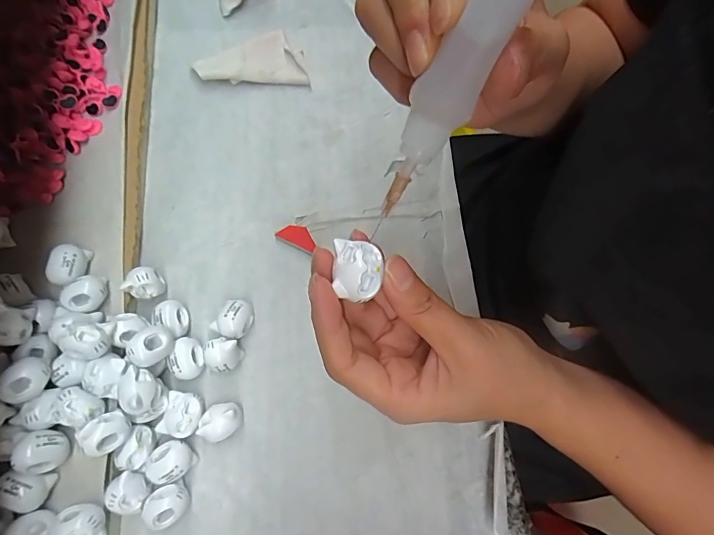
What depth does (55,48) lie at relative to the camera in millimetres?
318

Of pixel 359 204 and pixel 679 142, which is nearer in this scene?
pixel 679 142

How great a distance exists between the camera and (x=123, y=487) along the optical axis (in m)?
0.24

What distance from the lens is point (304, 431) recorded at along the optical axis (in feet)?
0.87

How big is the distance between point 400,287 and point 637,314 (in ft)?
0.45

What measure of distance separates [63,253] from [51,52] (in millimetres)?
166

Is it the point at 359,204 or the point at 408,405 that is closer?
the point at 408,405

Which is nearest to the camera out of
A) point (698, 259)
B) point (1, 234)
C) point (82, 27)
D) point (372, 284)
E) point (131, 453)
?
point (372, 284)

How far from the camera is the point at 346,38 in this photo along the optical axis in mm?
362

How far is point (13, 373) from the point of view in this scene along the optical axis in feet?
0.75

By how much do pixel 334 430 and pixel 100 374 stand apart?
14.0cm

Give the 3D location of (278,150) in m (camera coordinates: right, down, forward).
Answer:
(-0.059, -0.089, 0.324)

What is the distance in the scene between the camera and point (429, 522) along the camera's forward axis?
25.1 centimetres

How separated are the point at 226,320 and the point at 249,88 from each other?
0.19 meters

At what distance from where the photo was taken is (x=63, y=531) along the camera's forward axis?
219 millimetres

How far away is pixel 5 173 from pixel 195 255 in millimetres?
138

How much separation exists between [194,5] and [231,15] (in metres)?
0.04

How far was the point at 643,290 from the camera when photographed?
21.7 centimetres

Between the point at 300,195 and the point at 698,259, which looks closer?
the point at 698,259

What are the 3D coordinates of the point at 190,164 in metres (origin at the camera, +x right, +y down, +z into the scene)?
(-0.125, -0.077, 0.320)

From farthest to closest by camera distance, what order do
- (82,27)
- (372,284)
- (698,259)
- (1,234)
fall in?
(82,27), (1,234), (698,259), (372,284)

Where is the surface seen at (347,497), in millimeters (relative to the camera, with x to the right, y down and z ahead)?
(-5, 136, 252)

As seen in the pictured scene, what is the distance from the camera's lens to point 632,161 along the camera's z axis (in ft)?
0.75
